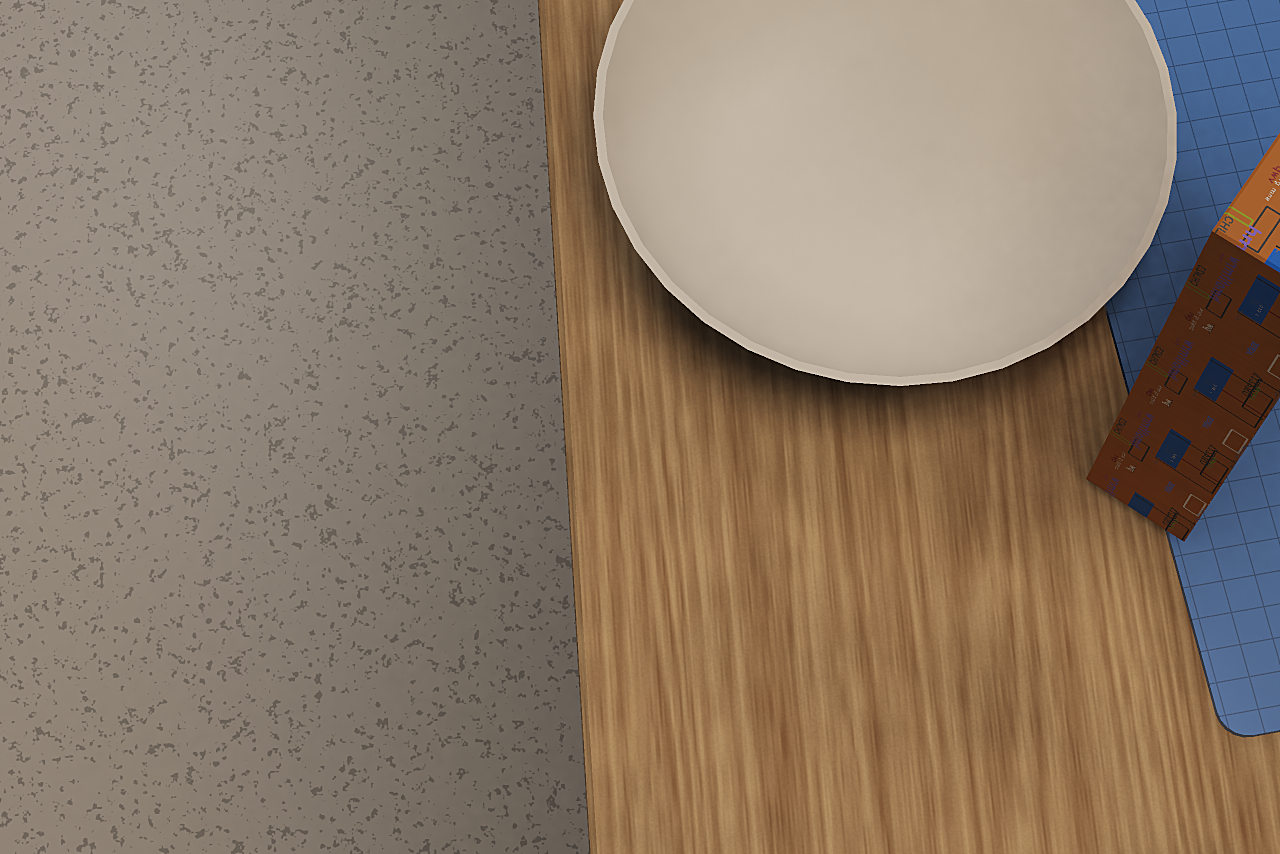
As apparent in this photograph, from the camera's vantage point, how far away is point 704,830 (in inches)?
32.79

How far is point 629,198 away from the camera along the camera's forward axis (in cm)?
87.1

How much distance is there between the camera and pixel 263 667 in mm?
1522

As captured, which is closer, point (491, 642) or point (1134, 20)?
point (1134, 20)

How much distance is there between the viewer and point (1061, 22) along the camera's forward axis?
2.984 ft

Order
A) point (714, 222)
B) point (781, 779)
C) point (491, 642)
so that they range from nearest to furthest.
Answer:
point (781, 779)
point (714, 222)
point (491, 642)

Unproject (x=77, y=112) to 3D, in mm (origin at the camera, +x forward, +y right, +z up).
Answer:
(1643, -338, 189)

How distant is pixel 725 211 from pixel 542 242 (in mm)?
726

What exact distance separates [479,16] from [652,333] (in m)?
0.82

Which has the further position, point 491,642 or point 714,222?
point 491,642

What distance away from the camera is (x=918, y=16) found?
925mm

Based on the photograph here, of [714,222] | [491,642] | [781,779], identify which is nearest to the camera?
[781,779]

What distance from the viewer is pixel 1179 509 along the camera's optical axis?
84.8 centimetres

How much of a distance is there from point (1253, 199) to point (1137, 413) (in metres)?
0.12

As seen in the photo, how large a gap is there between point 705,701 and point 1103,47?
0.25 m

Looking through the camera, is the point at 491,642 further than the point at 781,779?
Yes

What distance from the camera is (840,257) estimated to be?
895mm

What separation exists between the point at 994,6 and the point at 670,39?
11.1 centimetres

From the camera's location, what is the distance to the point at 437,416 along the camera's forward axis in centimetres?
157.7

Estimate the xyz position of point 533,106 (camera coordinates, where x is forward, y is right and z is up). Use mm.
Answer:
(1650, -64, 193)

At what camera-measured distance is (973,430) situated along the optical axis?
0.88m

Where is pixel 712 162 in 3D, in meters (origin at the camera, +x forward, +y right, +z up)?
(0.905, 0.024, 0.087)

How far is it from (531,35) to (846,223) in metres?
0.80
